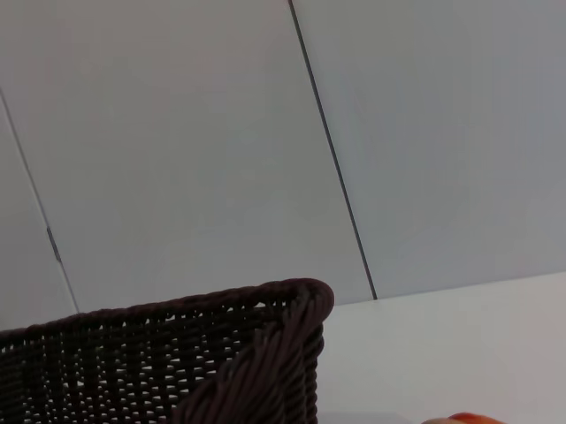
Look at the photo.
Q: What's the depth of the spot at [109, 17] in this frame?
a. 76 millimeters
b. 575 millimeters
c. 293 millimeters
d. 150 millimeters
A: b
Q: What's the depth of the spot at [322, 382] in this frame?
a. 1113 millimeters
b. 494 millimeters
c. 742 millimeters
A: b
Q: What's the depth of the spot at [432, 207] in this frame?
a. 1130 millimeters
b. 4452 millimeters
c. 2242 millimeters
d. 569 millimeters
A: d
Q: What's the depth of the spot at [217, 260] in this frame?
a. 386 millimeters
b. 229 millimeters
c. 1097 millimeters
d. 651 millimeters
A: d
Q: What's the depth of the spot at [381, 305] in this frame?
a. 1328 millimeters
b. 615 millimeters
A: b
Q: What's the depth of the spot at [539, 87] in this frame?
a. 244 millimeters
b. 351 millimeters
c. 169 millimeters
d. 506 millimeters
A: d
